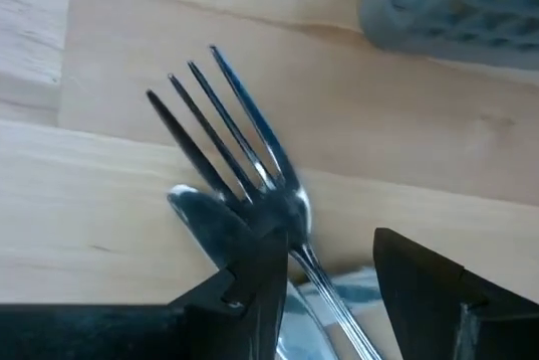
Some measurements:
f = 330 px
is the robot's hand on the left or right of the fork @ (275, 202) in this shot?

right

In this shot from the gripper camera, is the utensil handle @ (302, 252) misaligned by more than 2.2 cm from the direction the gripper points?

No

